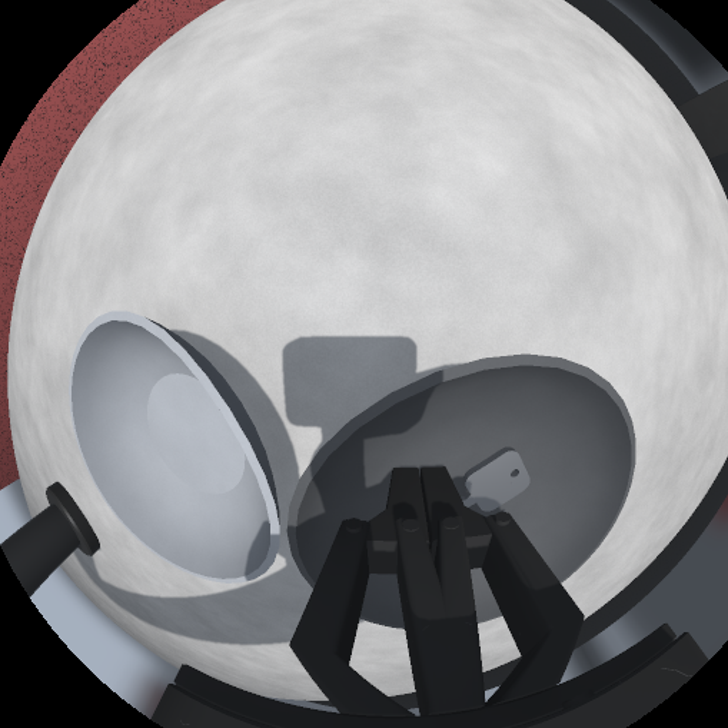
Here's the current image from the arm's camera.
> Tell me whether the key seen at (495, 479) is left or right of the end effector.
right
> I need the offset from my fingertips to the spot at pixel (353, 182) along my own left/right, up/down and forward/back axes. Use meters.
0.024 metres left; 0.115 metres up; 0.006 metres forward
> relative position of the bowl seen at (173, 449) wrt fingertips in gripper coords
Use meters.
0.115 metres left; 0.006 metres up; 0.003 metres back
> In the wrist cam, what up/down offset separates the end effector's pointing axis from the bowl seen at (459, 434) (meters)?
0.021 metres up
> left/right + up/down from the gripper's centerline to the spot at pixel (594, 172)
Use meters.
0.089 metres right; 0.141 metres up
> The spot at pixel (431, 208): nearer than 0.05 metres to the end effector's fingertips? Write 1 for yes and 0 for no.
0
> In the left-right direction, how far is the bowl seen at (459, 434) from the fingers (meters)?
0.015 metres right
